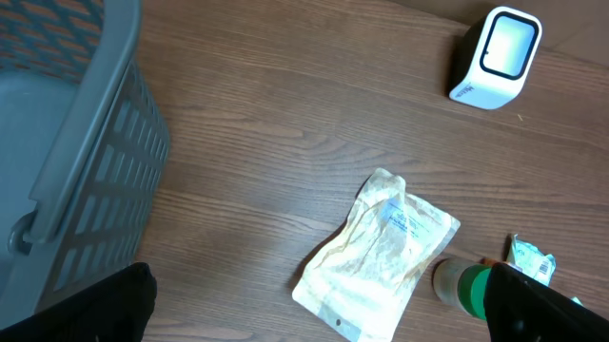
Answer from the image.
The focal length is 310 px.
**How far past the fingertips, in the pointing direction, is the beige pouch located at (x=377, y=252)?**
25.9 centimetres.

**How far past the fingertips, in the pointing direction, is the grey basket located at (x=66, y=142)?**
7.4 centimetres.

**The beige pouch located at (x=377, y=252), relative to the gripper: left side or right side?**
Right.

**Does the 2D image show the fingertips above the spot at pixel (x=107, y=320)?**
Yes.

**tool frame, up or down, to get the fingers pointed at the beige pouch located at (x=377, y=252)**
Down.

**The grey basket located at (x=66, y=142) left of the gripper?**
Yes.

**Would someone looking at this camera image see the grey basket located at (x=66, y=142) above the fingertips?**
Yes.

